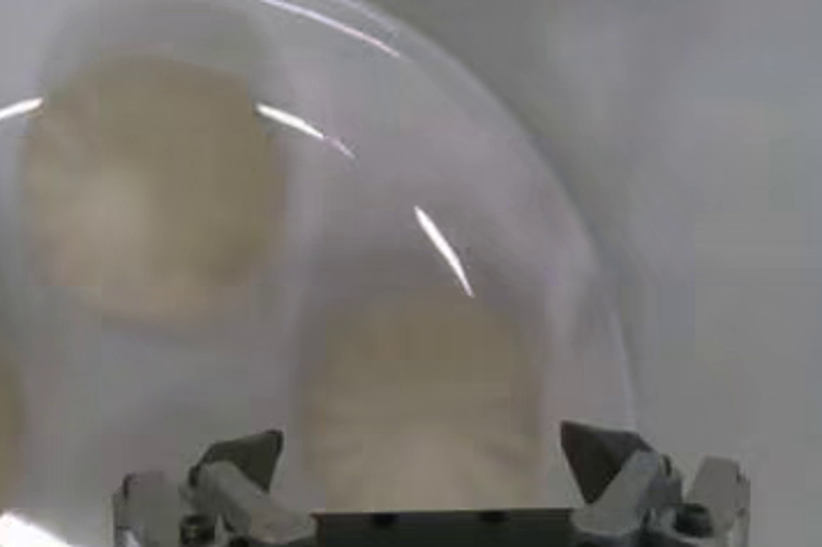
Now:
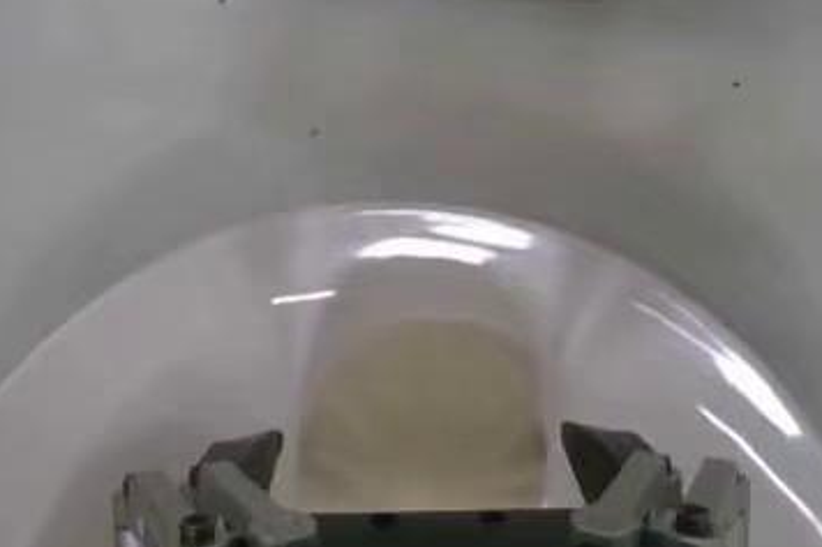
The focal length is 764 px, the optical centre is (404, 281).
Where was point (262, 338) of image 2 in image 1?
out of view
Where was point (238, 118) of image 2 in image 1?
out of view
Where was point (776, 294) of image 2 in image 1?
[510, 37]
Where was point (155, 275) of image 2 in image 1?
out of view
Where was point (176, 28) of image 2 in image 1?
out of view
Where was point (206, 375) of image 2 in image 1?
out of view
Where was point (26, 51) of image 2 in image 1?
out of view
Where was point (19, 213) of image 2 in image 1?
out of view
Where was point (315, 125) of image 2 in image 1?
out of view
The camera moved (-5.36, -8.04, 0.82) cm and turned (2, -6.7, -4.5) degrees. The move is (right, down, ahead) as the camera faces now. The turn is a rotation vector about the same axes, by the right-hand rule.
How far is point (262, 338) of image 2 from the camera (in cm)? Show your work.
Match in image 1: out of view, so can't triangulate
Estimated depth ≈ 24.8 cm
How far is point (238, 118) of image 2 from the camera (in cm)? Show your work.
Match in image 1: out of view, so can't triangulate
Estimated depth ≈ 27.5 cm
